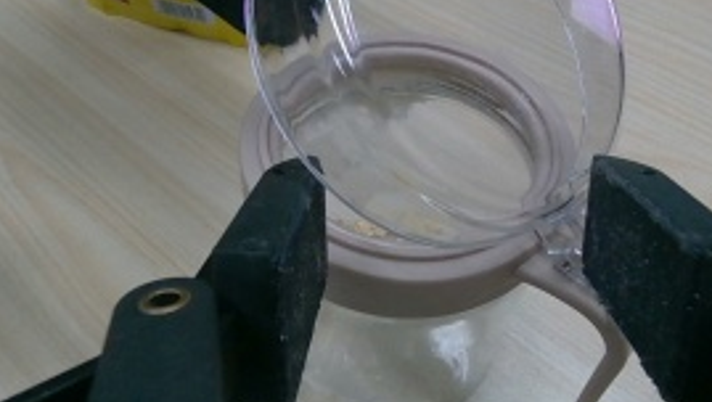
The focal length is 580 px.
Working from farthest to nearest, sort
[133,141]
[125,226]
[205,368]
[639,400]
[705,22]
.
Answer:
[705,22] > [133,141] > [125,226] > [639,400] > [205,368]

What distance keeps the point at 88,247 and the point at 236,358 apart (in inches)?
6.85

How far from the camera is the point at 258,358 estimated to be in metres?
0.07

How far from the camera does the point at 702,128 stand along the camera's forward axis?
0.27 meters

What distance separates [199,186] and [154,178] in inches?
0.76

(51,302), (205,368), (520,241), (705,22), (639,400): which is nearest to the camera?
(205,368)

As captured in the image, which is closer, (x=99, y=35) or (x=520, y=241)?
(x=520, y=241)

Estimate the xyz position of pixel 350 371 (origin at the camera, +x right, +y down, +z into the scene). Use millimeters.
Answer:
(-1, 56, 196)

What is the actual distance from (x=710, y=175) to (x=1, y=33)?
14.11 inches

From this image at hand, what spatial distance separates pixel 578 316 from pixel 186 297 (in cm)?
17.6

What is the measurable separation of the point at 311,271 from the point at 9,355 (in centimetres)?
16.1

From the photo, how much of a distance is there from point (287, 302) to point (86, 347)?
0.15 metres

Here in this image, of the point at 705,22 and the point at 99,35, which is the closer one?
the point at 99,35

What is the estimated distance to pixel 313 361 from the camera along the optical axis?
0.651ft

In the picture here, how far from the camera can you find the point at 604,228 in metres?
0.09

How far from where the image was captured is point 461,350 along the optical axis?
200 mm

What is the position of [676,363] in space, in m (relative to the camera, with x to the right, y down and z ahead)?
(0.041, 0.021, 0.072)

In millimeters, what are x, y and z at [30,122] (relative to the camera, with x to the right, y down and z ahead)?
(-143, -35, 265)

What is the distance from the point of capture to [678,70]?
0.986 ft

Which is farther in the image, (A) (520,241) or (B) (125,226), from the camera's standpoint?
(B) (125,226)

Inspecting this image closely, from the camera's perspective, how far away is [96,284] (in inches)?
8.51

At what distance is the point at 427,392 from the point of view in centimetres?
19.2

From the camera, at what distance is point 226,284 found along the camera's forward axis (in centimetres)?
7.2
